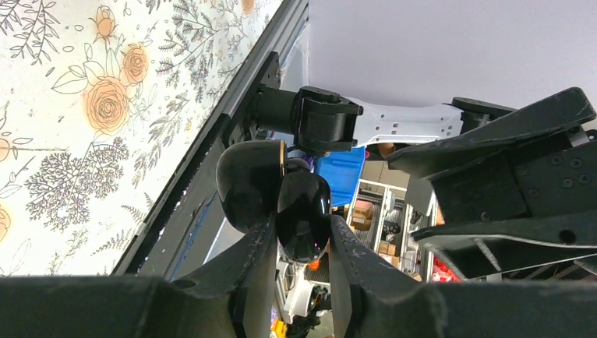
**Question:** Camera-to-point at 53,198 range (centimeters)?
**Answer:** 21.6

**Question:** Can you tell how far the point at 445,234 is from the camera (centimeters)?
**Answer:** 16.2

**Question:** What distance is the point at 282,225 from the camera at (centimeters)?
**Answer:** 12.5

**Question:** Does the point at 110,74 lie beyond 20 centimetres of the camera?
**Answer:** yep

